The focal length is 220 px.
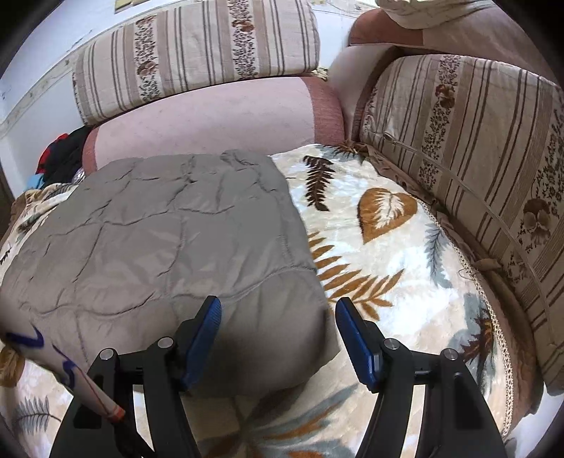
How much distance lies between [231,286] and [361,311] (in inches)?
5.52

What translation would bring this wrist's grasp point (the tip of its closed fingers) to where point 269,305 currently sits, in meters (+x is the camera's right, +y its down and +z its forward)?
(-0.007, 0.005, 0.010)

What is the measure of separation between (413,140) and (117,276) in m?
0.524

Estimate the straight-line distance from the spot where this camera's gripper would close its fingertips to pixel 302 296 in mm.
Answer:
21

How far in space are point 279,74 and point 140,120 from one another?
0.407 meters

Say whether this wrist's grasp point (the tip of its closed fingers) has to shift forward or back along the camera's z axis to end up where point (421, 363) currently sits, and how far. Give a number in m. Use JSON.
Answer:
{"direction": "back", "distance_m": 0.070}

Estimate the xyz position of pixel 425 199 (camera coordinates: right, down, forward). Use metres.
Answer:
(0.289, -0.086, 0.349)

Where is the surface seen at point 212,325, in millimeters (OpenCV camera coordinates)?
(-30, 37, 89)

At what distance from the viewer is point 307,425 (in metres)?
0.130

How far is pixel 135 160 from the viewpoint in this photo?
0.906ft

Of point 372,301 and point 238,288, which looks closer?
point 238,288

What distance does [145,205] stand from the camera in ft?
0.637

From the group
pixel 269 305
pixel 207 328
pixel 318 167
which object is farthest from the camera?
pixel 318 167

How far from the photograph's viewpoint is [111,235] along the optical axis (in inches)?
6.40

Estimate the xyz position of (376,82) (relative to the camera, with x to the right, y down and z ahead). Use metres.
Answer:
(0.262, -0.429, 0.416)

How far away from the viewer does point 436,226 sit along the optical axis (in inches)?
11.71

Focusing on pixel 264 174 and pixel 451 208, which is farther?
pixel 451 208

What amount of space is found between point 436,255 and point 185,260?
1.036 feet

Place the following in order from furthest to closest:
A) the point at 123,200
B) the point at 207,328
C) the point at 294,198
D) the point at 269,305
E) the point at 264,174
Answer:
the point at 294,198 → the point at 264,174 → the point at 123,200 → the point at 269,305 → the point at 207,328

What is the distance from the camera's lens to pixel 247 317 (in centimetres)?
13.4

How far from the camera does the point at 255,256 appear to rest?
163mm

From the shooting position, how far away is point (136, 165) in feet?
0.867

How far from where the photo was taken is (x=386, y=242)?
0.278 metres

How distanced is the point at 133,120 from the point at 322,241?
0.579 m

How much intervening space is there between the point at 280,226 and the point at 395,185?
323 millimetres

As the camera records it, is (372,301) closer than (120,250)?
No

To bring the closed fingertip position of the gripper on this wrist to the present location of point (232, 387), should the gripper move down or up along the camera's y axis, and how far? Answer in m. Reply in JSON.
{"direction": "down", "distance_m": 0.060}
